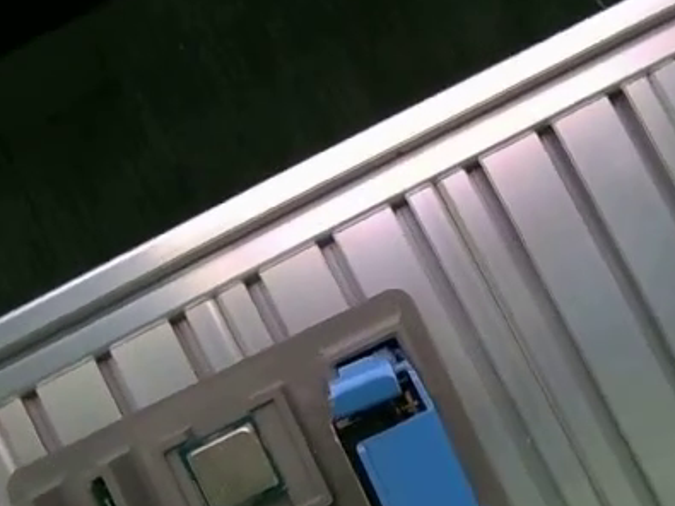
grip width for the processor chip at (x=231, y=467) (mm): 32
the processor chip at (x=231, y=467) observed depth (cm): 29.7
